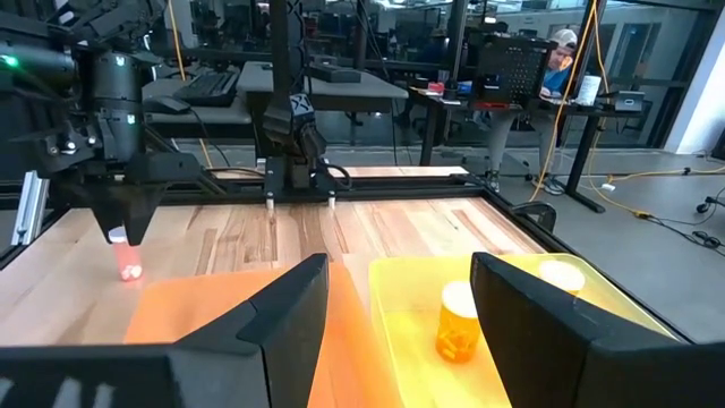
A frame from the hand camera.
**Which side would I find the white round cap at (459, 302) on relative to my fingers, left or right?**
right

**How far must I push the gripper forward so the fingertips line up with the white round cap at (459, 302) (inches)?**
7.5 inches

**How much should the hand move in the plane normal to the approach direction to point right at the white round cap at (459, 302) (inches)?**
right: 2.7 inches / down: 5.7 inches

